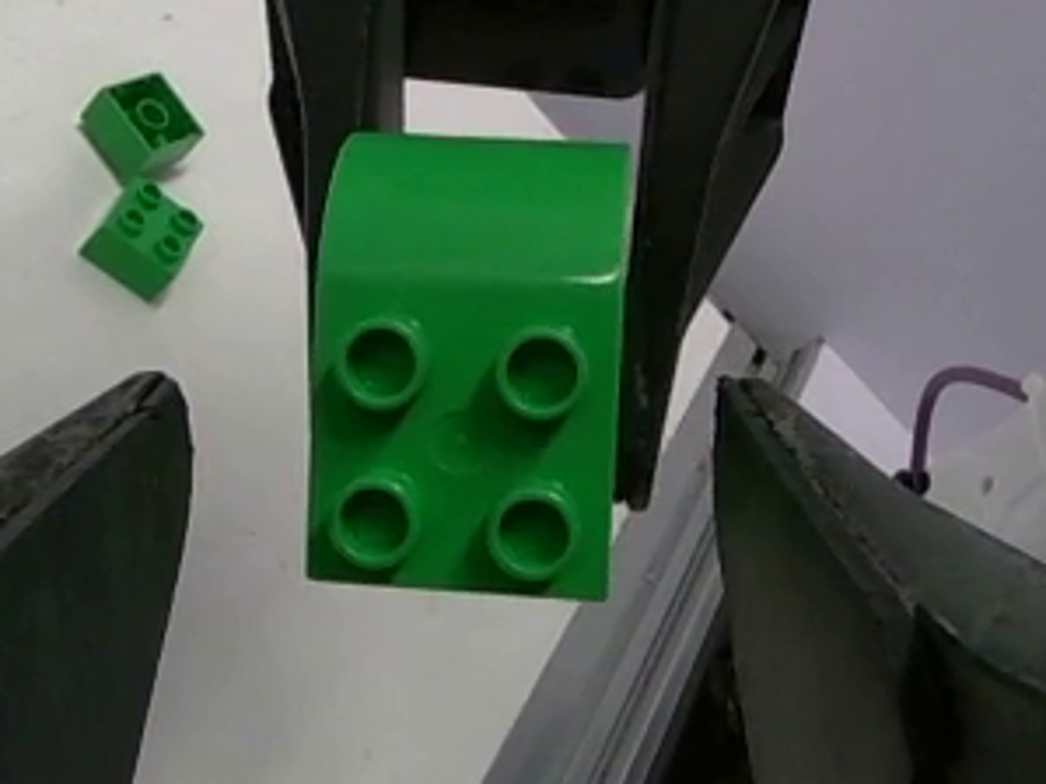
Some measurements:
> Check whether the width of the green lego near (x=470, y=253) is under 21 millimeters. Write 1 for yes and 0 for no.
0
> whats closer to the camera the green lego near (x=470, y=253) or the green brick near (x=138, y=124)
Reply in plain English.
Between the green lego near (x=470, y=253) and the green brick near (x=138, y=124), the one that comes first in depth is the green lego.
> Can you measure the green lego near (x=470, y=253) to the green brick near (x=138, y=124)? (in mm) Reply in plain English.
Measured in 3D, the distance from the green lego near (x=470, y=253) to the green brick near (x=138, y=124) is 403 millimeters.
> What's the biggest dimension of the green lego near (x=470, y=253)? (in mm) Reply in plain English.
The longest measurement of the green lego near (x=470, y=253) is around 47 millimeters.
